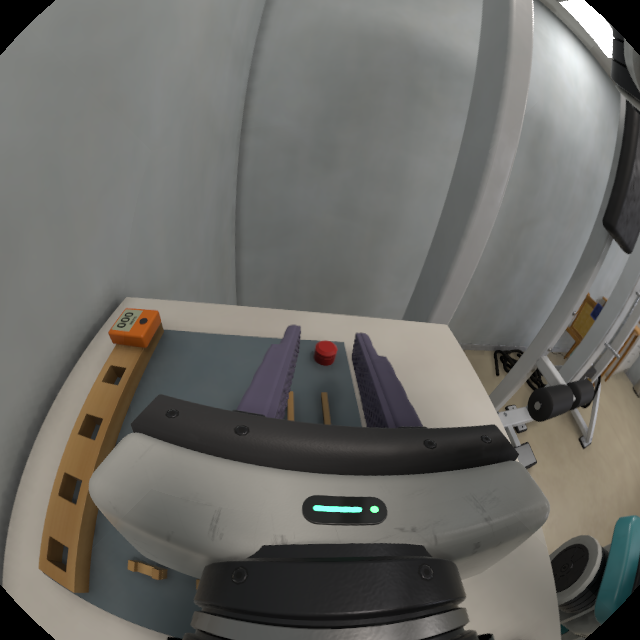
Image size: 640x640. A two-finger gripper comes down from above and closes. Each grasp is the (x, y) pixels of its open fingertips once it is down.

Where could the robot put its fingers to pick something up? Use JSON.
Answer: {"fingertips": [[304, 352], [344, 361]]}

